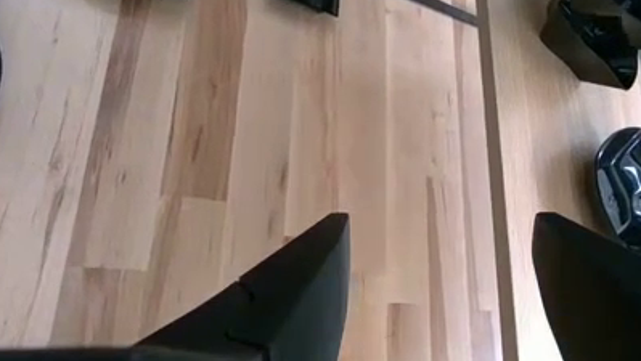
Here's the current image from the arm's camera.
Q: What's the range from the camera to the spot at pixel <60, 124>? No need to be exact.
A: ~34 cm
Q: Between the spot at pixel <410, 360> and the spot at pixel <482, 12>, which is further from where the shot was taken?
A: the spot at pixel <410, 360>
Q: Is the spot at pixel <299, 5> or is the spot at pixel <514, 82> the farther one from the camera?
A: the spot at pixel <299, 5>
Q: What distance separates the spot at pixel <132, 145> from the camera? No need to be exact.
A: ~35 cm
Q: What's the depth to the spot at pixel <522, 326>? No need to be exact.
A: ~28 cm
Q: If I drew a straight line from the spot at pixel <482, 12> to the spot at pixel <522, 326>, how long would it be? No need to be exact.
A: ~21 cm
